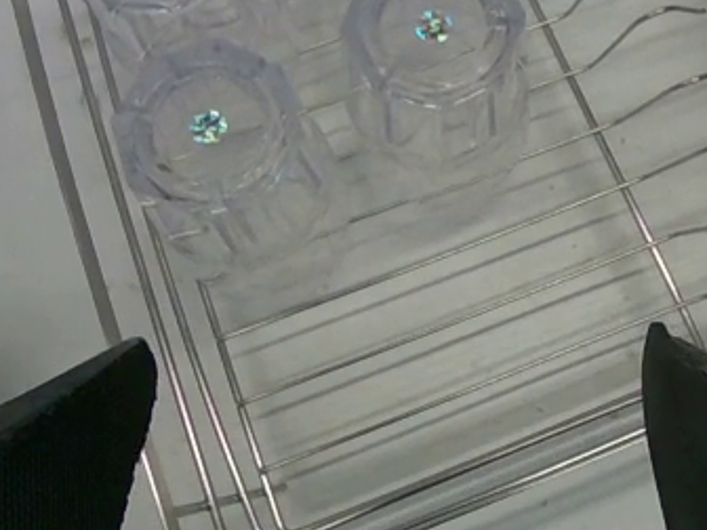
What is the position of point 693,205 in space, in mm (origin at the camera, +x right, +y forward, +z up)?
(164, 380, 29)

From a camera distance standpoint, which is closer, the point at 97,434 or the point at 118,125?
the point at 97,434

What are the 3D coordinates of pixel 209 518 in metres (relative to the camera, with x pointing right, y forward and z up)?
(-0.062, 0.366, -0.110)

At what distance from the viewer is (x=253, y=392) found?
1.242 ft

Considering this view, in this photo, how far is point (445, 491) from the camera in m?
0.359

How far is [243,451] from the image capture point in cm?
37.2

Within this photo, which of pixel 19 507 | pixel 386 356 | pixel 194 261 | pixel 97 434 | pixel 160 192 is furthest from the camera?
pixel 386 356

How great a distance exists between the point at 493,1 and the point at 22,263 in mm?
255

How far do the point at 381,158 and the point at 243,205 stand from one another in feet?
0.258

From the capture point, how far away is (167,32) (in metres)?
0.316

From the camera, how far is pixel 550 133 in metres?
0.396

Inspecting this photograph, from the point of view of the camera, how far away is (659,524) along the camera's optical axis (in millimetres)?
345

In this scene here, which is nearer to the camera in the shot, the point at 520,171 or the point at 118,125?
the point at 118,125

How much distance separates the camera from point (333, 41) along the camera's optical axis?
0.417 m

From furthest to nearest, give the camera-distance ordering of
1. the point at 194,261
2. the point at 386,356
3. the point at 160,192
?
the point at 386,356
the point at 194,261
the point at 160,192

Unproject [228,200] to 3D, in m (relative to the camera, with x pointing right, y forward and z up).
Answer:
(-0.042, 0.288, 0.022)

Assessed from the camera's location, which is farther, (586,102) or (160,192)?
(586,102)

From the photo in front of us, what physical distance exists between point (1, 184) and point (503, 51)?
262mm

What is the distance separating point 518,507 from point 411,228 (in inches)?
5.38

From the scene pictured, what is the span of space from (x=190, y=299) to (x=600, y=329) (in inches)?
7.52

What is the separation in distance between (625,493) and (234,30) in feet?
0.838

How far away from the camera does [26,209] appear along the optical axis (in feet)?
1.359

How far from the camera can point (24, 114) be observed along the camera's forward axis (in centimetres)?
42.8
